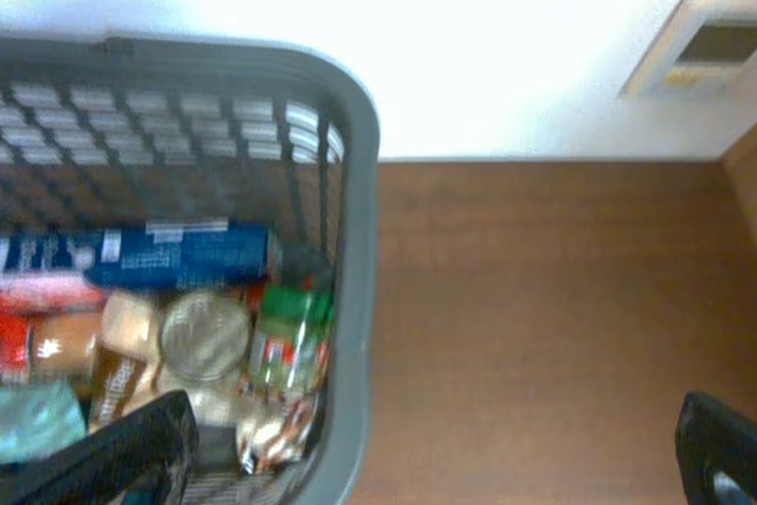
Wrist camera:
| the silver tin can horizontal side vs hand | left |
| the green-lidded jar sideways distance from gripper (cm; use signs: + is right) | -13.0 |
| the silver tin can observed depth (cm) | 40.4 |
